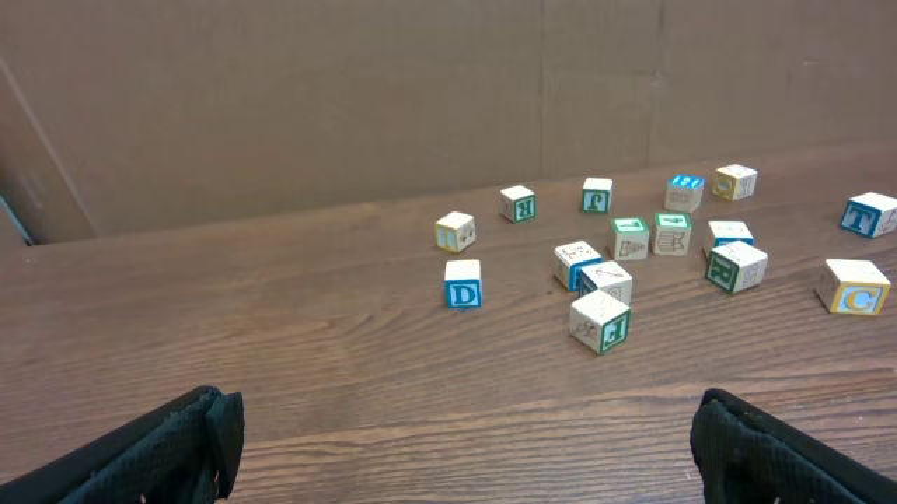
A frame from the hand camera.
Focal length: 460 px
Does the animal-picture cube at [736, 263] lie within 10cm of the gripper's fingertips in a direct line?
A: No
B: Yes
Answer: A
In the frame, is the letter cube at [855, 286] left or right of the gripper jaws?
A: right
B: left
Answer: A
